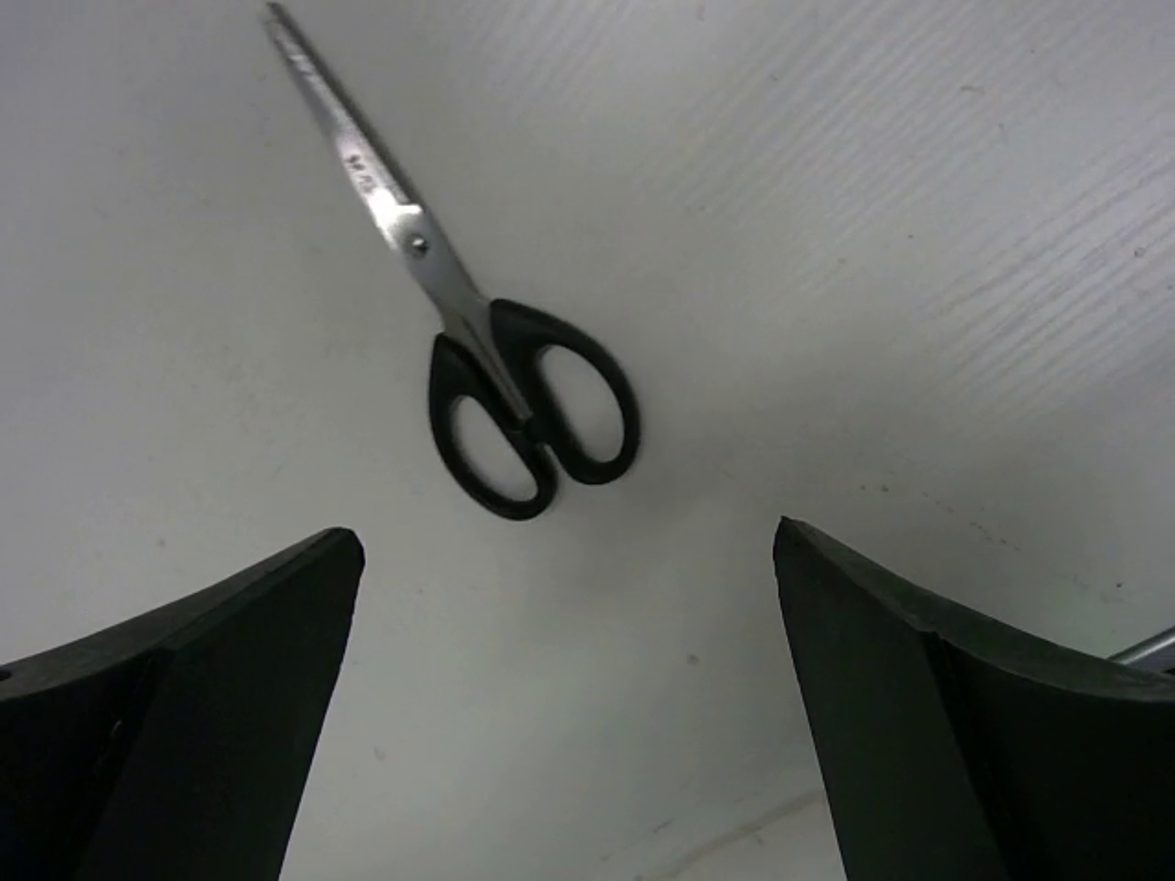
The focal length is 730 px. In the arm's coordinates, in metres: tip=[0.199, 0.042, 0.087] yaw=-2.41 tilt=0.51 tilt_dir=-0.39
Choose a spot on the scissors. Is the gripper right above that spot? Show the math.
Scissors: pixel (524, 413)
Spot straight below the gripper: (630, 417)
Gap right in the image ≈ -0.032 m
Gap up in the image ≈ -0.002 m
Image right, in the arm's axes = (cos(yaw), sin(yaw)) = (cos(-2.41), sin(-2.41)) = (-0.744, -0.668)
Image up, in the arm's axes = (-sin(yaw), cos(yaw)) = (0.668, -0.744)
Move = gap right × image right + gap up × image up = -0.032 × (-0.744, -0.668) + (-0.002) × (0.668, -0.744) = (0.022, 0.023) m
Target = tip + move = (0.199, 0.042) + (0.022, 0.023) = (0.221, 0.065) m
Length of the move = √(0.022² + 0.023²) = 0.032 m
Lined up (within 0.02 m)? 0.032 ≥ 0.02, so no
